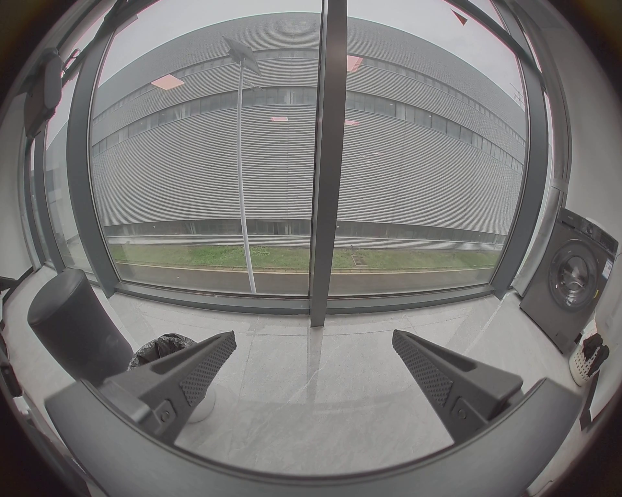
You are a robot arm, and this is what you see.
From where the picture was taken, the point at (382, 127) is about 0.55 meters away.
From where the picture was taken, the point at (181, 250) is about 0.74 meters away.
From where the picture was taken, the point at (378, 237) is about 0.76 meters away.
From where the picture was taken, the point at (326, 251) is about 0.58 meters away.
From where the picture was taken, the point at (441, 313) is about 0.80 meters away.
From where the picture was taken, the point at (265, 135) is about 0.56 meters away.
